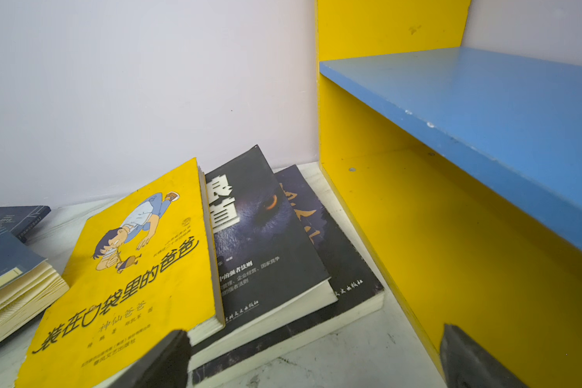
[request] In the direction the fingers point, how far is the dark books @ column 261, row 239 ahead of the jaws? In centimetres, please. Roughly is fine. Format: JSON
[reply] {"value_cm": 12}
